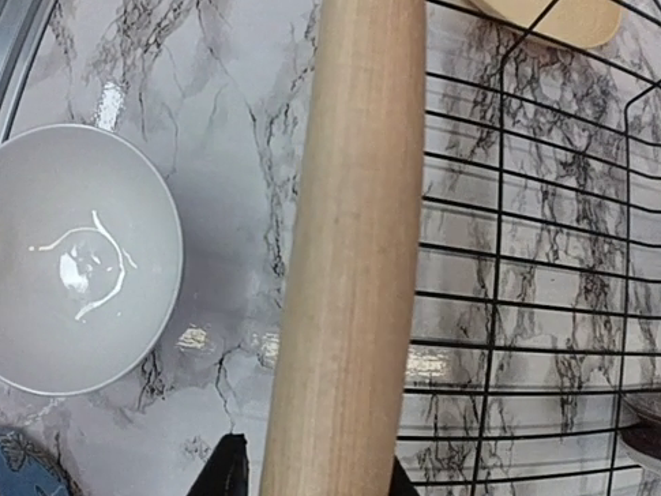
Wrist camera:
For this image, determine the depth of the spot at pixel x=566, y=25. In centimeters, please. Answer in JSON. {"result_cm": 32.8}
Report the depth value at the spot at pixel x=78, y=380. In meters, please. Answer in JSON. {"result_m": 0.175}
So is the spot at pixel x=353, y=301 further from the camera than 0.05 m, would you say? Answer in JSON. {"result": true}
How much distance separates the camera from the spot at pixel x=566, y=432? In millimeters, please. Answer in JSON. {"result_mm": 283}
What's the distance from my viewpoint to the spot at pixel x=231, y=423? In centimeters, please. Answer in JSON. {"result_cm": 24.0}
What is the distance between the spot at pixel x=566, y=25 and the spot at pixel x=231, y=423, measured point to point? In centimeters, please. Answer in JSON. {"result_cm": 38.5}
